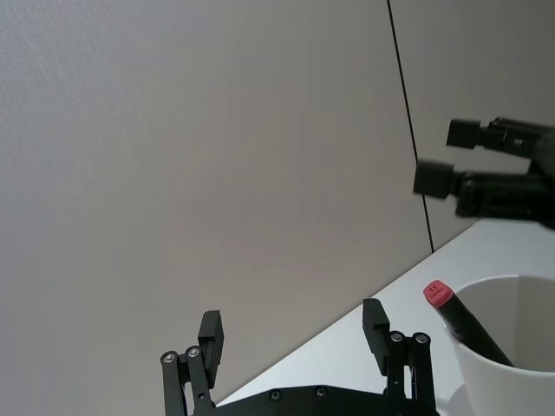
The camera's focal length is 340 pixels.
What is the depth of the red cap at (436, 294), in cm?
19.8
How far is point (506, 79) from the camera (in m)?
0.545
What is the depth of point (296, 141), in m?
0.374
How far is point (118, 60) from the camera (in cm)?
28.1
